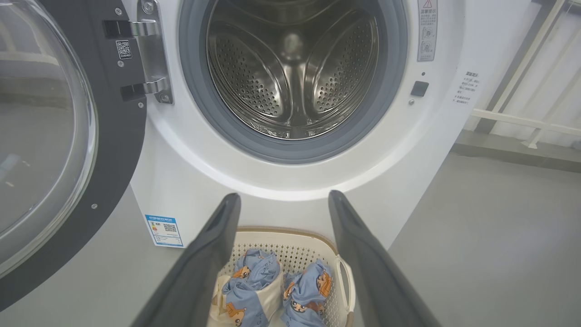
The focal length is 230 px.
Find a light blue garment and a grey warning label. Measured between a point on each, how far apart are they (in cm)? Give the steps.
Light blue garment: pixel (303, 296), depth ≈ 39.2 cm
Grey warning label: pixel (430, 19), depth ≈ 29.0 cm
Gap in the image plane ≈ 45.5 cm
Depth gap = 39.2 - 29.0 = 10.2 cm
Straight-line distance = √(gap in the image plane² + depth gap²) = √(45.5² + 10.2²) = 46.6 cm
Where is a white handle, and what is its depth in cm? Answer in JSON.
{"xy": [347, 302], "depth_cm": 37.9}
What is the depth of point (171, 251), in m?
0.550
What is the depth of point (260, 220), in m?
0.484
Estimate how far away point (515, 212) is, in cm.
82.8
